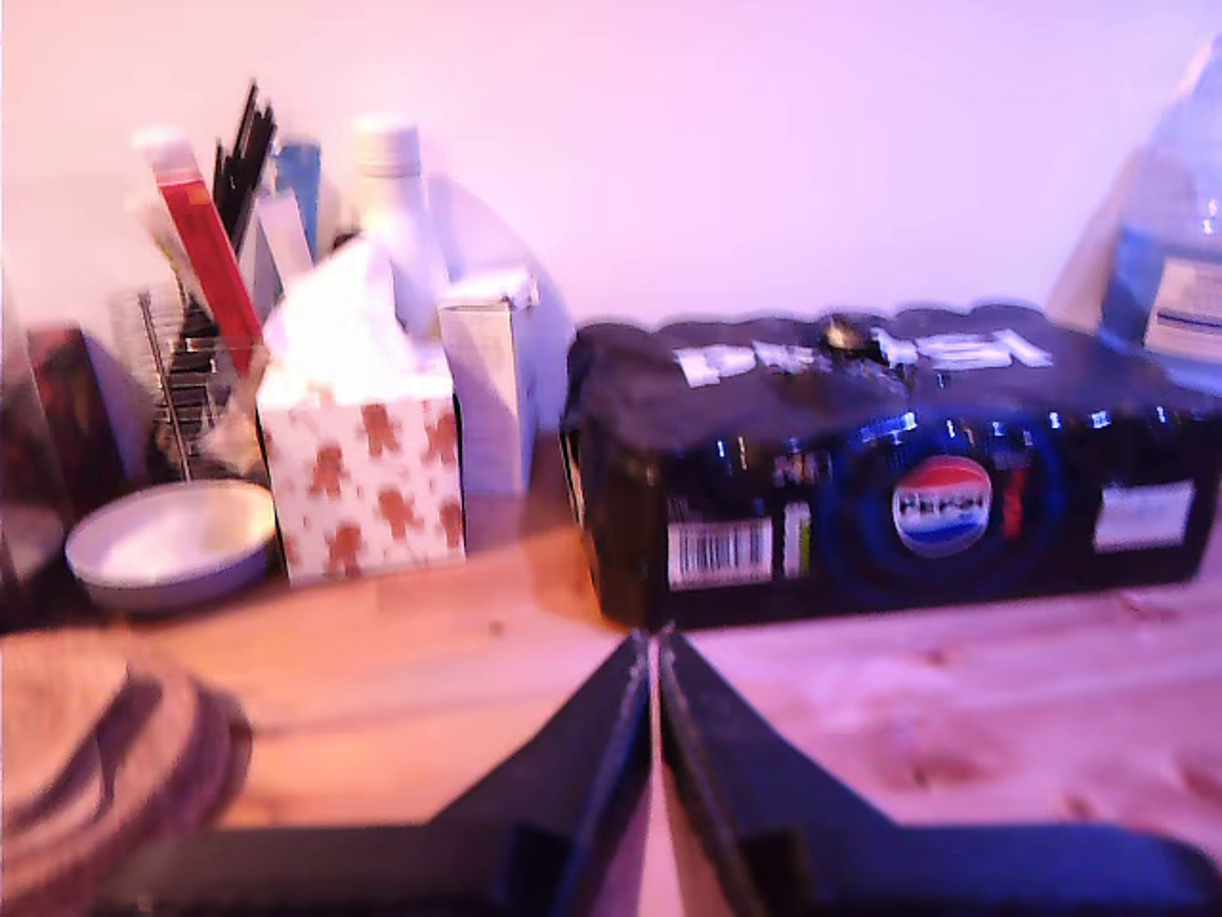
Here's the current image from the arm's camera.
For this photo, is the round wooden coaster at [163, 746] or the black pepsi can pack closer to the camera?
The round wooden coaster
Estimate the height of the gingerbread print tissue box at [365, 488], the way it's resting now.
Roughly 4.5 inches
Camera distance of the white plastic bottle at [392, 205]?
Roughly 23.3 inches
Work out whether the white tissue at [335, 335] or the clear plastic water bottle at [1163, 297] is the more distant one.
The clear plastic water bottle
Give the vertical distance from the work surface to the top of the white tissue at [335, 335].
Roughly 7.4 inches
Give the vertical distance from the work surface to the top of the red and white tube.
Roughly 10.1 inches
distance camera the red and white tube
Roughly 20.0 inches
